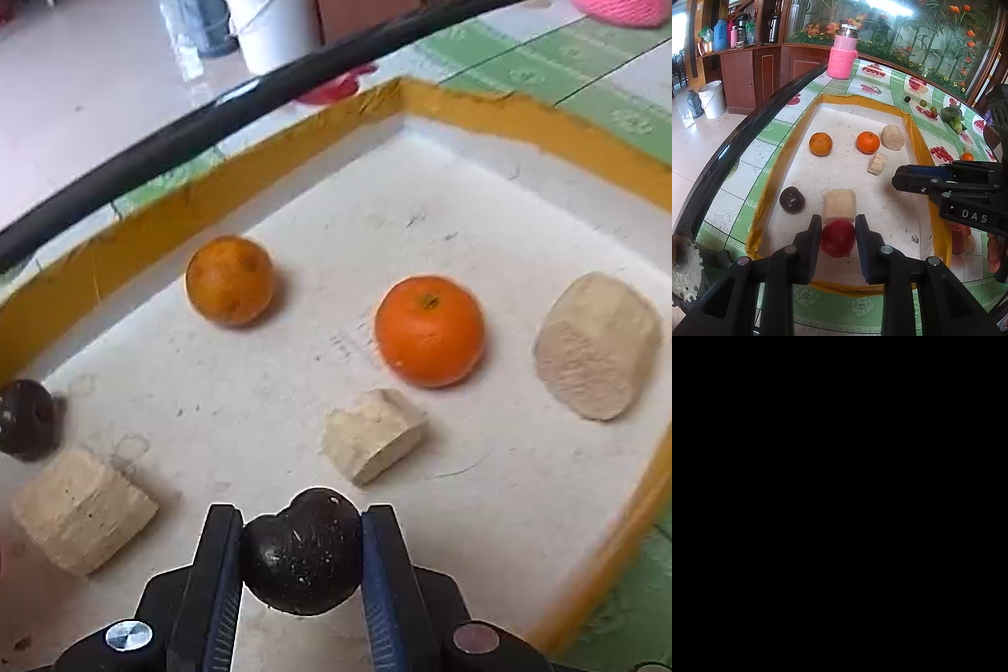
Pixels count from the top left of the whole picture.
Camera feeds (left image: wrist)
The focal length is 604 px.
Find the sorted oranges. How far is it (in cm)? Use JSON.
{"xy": [430, 331], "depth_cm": 17.6}
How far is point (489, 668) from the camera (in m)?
0.070
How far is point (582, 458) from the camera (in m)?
0.168
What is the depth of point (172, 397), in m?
0.209
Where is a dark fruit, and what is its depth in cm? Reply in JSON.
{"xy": [303, 563], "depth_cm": 11.2}
